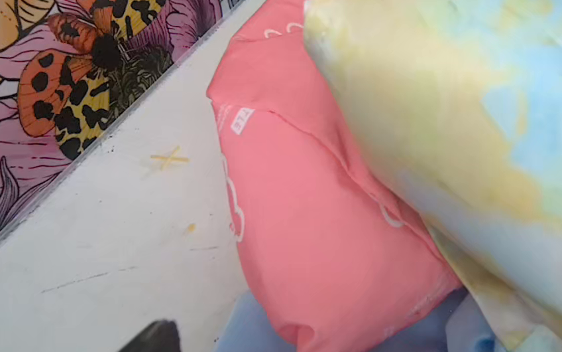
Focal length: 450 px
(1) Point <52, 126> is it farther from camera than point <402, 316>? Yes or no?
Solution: yes
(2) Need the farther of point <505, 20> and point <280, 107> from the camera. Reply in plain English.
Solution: When point <505, 20> and point <280, 107> are compared by camera distance, the farther is point <280, 107>.
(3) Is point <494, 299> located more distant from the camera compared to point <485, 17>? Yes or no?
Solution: yes
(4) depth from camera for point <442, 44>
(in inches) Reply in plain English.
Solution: From where the picture was taken, point <442, 44> is about 3.5 inches away.
